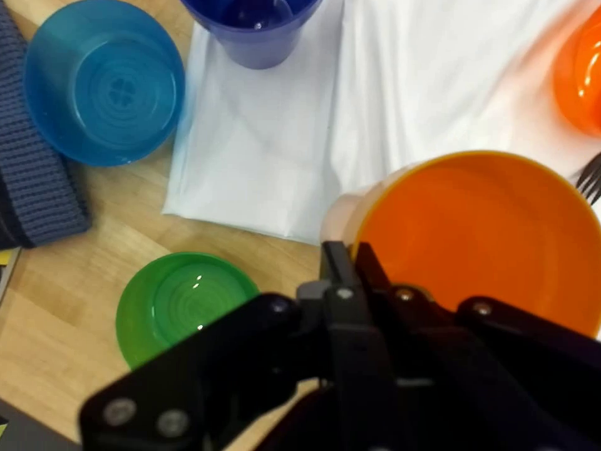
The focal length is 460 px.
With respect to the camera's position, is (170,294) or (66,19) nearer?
(66,19)

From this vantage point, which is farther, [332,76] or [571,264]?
[332,76]

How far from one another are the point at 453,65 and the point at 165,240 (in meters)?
0.28

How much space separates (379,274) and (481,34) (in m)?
0.31

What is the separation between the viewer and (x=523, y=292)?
0.21 m

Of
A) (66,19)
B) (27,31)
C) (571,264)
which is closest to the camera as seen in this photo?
(571,264)

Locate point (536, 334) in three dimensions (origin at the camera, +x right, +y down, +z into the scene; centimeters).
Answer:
(5.6, 2.6, 11.3)

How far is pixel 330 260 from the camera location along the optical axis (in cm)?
15.3

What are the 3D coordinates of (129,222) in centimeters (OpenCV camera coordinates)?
(-14.7, -0.2, 38.4)

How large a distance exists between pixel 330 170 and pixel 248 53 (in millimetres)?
107

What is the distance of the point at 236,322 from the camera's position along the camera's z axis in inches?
4.32

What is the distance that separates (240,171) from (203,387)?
0.985 ft

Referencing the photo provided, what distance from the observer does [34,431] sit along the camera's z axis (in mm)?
1473

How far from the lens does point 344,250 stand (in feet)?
0.52

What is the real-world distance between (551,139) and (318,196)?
7.51 inches

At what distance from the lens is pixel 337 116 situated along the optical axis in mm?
360

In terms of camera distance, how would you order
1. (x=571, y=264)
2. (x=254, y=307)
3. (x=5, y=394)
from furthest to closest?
(x=5, y=394) > (x=571, y=264) > (x=254, y=307)

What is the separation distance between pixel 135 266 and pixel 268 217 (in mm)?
124

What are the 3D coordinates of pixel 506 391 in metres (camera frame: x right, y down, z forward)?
(0.037, 0.030, 0.086)

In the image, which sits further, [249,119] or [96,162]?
[249,119]

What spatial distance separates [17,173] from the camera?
335 mm

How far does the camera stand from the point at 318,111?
1.241 ft

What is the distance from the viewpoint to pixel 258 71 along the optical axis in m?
0.37
